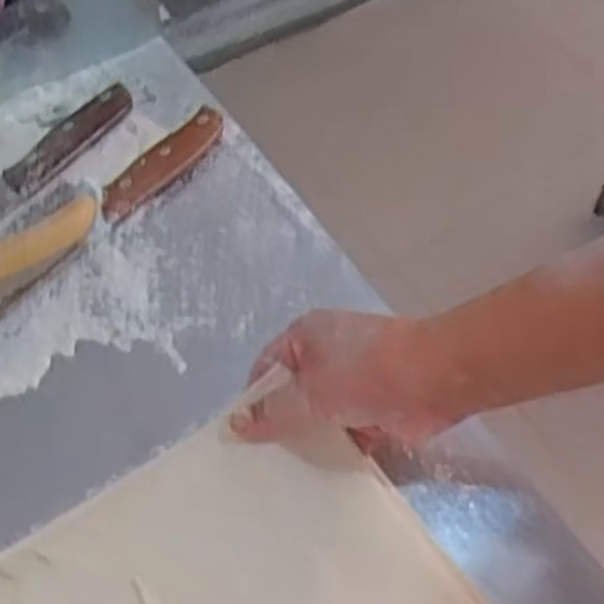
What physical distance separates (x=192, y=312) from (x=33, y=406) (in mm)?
119

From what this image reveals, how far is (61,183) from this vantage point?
710 millimetres

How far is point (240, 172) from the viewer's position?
0.718m

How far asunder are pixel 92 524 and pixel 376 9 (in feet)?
5.894

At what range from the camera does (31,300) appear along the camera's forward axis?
25.90 inches

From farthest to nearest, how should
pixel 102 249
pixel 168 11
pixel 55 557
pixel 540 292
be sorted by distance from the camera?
pixel 168 11
pixel 102 249
pixel 55 557
pixel 540 292

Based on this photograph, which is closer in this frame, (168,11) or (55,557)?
(55,557)

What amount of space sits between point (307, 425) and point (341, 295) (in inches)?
4.87

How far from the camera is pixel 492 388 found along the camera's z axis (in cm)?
50.4

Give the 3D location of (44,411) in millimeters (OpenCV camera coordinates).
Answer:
(-164, 69, 615)

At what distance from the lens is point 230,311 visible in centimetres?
65.4

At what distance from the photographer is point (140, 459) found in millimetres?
605

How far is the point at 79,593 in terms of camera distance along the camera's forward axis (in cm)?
54.8

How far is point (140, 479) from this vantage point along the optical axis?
0.568m

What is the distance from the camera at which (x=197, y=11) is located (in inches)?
80.64

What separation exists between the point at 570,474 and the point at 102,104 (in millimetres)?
939

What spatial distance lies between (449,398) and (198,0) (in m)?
1.739

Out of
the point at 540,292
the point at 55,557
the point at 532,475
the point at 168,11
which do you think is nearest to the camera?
the point at 540,292

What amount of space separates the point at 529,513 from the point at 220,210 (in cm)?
30.1

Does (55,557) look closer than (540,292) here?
No

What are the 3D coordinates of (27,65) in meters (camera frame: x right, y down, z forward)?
(-0.227, -0.196, 0.768)

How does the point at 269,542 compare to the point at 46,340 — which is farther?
the point at 46,340

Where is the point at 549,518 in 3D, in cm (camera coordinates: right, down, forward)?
(15.0, 13.0, 58.4)
